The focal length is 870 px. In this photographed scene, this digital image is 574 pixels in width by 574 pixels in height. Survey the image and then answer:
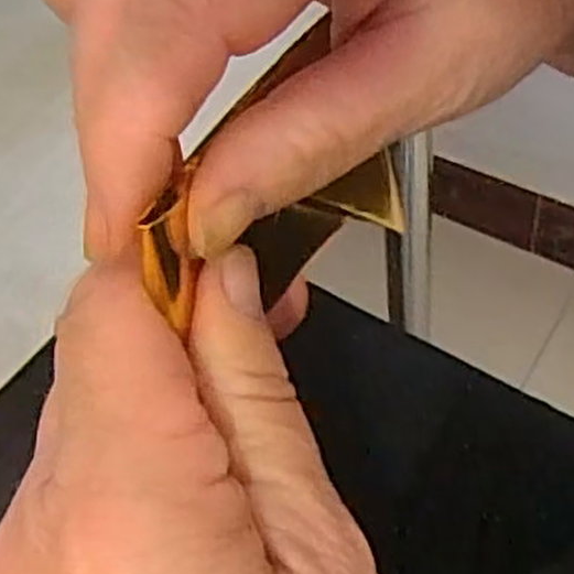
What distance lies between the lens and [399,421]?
18.69 inches

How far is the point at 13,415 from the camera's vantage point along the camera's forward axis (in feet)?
1.054

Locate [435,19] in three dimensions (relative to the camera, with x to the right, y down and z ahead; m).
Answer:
(0.029, -0.052, 0.165)

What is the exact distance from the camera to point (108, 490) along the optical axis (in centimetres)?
13.9

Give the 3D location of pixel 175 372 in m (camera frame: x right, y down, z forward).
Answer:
(-0.019, 0.014, 0.152)

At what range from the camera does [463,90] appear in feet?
0.561

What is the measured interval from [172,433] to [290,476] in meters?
0.027

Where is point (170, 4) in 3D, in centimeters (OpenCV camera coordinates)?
(-1.9, -4.7, 14.0)

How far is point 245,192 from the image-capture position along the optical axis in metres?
0.158

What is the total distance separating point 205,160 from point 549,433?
365 millimetres

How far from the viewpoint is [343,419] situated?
472mm

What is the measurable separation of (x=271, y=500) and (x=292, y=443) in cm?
1.0

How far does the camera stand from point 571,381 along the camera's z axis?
1149 millimetres

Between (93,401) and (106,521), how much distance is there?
0.020 meters

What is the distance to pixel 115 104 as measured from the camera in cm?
14.4

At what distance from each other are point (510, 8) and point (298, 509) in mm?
103

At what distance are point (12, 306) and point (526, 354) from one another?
944 millimetres

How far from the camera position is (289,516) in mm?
158
